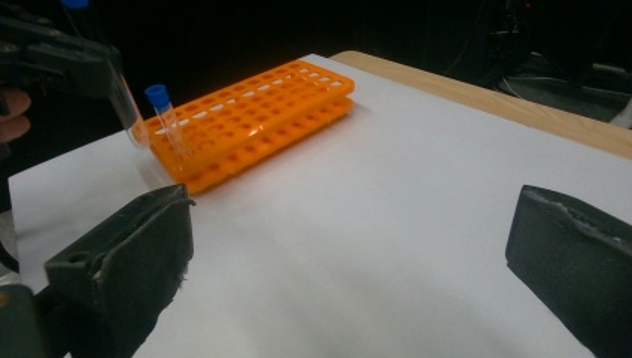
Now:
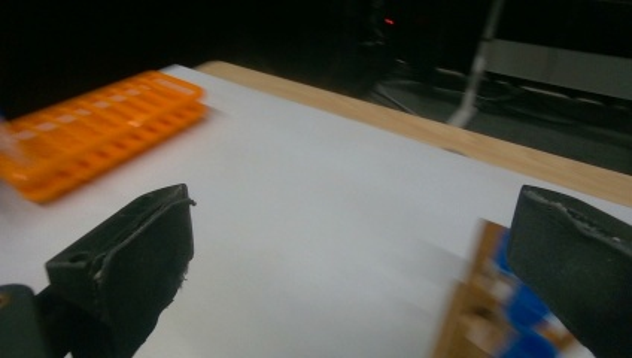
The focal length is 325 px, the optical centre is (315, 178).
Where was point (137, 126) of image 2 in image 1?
[284, 120]
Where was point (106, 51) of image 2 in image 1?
[235, 40]
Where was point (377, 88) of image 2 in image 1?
[503, 85]
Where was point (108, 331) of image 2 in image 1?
on the gripper
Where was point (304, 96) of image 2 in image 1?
[458, 94]
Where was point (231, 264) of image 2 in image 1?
[403, 308]
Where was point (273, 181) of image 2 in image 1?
[441, 200]
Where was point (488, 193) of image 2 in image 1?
out of view
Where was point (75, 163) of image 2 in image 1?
[225, 156]
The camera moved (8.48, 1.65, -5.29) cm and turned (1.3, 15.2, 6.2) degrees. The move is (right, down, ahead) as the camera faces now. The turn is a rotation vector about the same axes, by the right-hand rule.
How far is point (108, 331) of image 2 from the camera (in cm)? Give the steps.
Match in image 1: it moves with the camera, so can't triangulate
Depth ≈ 5.8 cm
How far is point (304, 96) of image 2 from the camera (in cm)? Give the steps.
Match in image 1: (458, 94)
Lens distortion: small
Corrected for the turn = (458, 94) rotated by (-1.3, -15.2, -6.2) degrees = (355, 98)
Disparity in x = 355 − 304 = 51 px
Pixels from centre = 355 − 315 = 40 px
Depth = (focal length × move right − pixels from centre × move ahead) ÷ disparity = (325 × 8.48 − 40 × (-5.29)) ÷ 51 = (2756 − (-211.6)) ÷ 51 = 2967.6 ÷ 51 = 58.2 cm
